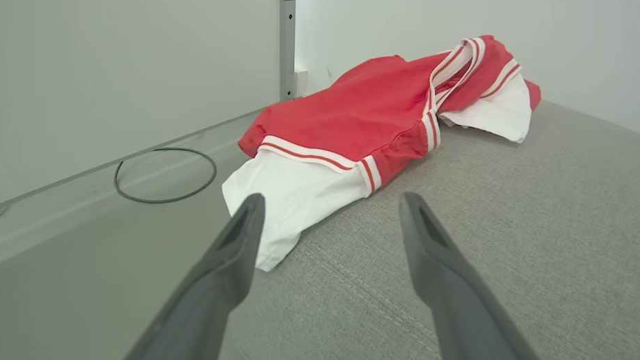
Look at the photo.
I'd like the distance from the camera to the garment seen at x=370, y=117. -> 0.331 m
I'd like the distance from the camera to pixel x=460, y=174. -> 0.312 m
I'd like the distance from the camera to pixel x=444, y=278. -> 0.074 m
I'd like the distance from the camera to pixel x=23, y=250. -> 0.588 m
